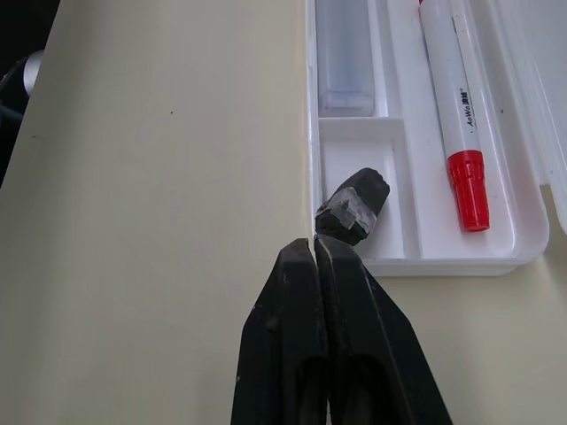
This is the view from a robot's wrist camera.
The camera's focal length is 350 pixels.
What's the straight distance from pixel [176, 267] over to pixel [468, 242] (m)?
My estimate is 0.121 m.
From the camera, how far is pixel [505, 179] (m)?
Somewhere near 0.150 m.
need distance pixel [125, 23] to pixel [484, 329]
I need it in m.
Roughly 0.228 m in a straight line.
